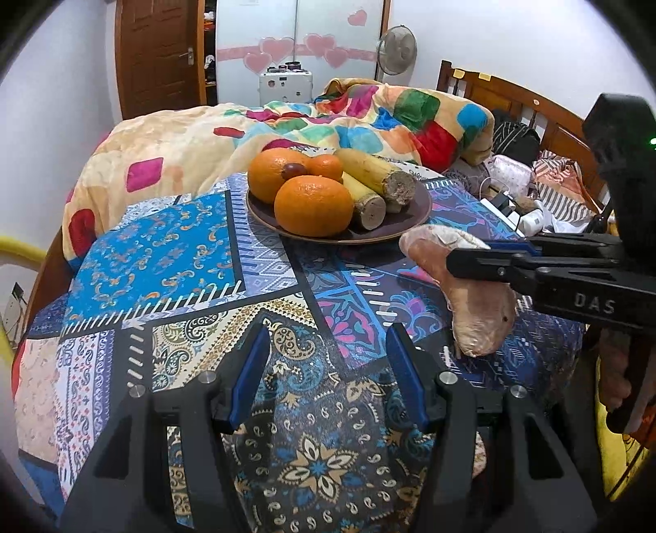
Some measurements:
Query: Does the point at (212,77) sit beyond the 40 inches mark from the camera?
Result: Yes
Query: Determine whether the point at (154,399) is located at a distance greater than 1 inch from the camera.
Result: Yes
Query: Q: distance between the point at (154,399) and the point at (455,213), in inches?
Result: 12.7 inches
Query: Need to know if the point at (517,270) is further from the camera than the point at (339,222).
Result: No
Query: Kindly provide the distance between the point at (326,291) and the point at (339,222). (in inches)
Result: 2.1 inches
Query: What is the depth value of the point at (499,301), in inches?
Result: 4.9 inches
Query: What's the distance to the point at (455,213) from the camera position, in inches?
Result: 10.9 inches
